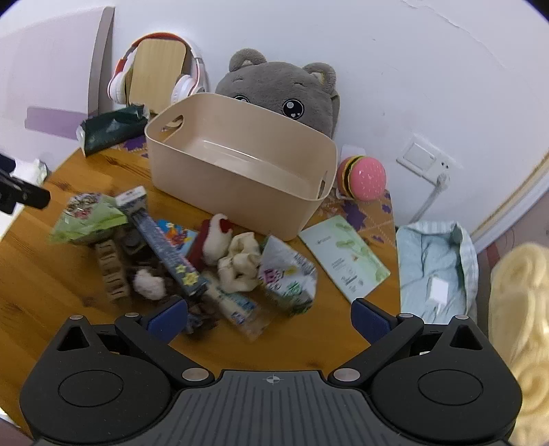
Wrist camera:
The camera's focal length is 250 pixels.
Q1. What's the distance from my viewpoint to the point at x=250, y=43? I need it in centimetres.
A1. It's 39.8 cm away.

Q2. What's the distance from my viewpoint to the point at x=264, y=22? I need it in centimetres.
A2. It's 35.9 cm away.

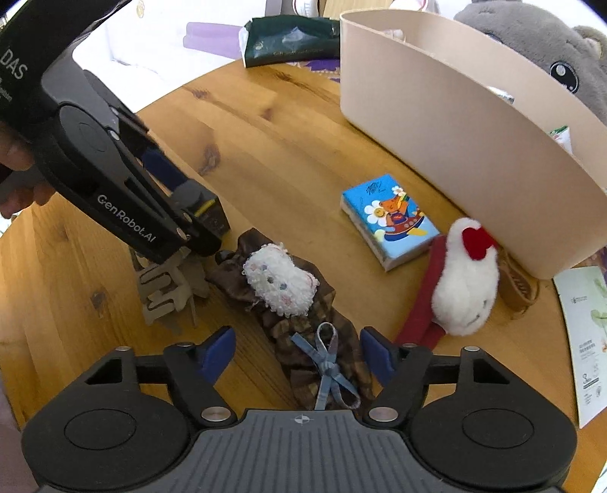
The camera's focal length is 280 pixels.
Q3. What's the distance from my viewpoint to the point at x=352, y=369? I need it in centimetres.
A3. It's 12.9 cm away.

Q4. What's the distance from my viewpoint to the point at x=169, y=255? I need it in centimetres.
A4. It's 12.7 cm away.

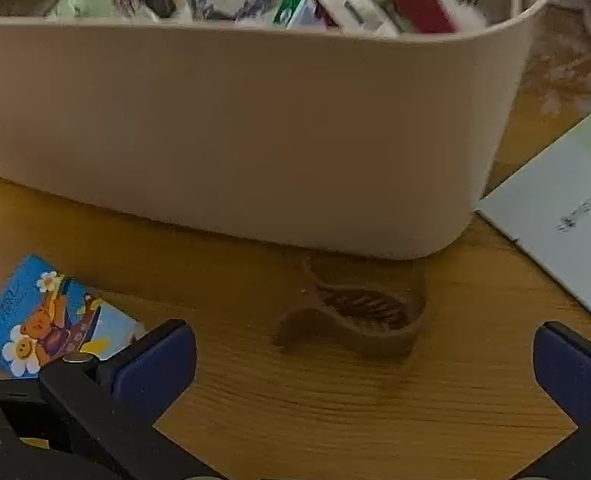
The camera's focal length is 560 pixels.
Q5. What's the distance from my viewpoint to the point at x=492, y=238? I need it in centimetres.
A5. It's 21.7 cm away.

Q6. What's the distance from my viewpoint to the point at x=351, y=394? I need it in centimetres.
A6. It's 19.1 cm away.

